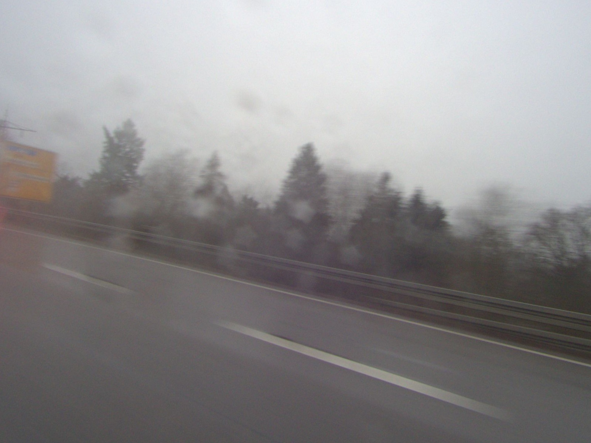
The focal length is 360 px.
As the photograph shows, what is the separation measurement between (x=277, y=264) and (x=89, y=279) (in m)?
4.72

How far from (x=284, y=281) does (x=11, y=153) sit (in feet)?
69.4

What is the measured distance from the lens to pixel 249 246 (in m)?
27.9

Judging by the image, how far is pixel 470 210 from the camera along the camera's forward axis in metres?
21.9

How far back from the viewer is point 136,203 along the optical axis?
65.3 feet

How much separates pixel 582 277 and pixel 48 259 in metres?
28.5

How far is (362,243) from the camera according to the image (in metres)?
24.1

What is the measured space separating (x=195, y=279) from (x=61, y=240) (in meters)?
20.5

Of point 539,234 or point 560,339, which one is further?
point 539,234

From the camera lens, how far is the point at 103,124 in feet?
84.5

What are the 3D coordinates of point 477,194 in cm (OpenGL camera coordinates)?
(1099, 156, -2188)

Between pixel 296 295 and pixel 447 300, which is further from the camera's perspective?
pixel 296 295

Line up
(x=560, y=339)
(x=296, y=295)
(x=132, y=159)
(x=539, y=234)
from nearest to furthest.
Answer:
(x=560, y=339), (x=296, y=295), (x=539, y=234), (x=132, y=159)

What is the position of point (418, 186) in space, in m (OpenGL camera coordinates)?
(15.82, 4.25, -46.58)

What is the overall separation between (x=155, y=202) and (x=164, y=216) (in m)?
0.86

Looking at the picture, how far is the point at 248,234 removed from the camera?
94.6 ft

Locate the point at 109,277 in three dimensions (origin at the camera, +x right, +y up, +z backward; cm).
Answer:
(-405, -119, -802)

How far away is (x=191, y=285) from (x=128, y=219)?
41.0 ft

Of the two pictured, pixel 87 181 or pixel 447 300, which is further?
pixel 87 181

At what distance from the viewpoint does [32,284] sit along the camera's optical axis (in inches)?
943

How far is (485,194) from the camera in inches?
885

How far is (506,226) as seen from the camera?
74.1 feet

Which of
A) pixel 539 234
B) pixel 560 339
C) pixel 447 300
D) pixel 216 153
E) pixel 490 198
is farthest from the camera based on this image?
pixel 216 153
